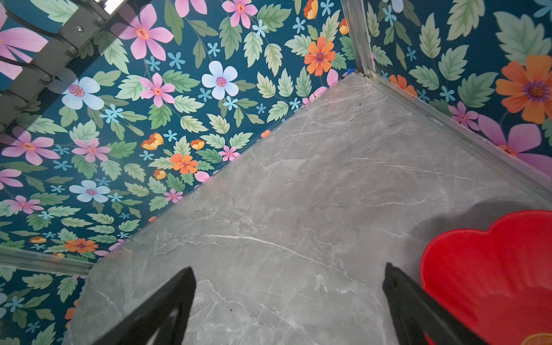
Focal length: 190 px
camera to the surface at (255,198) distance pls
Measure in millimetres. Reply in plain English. It's roughly 472 mm from the lens.
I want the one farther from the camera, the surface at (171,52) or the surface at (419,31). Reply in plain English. My answer is the surface at (171,52).
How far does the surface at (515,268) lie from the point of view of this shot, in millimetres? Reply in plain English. I'd estimate 201 mm.
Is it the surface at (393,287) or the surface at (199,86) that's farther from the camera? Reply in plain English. The surface at (199,86) is further.
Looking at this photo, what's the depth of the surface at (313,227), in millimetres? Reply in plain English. Depth: 360 mm.
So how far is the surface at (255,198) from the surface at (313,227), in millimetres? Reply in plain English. The distance is about 172 mm.
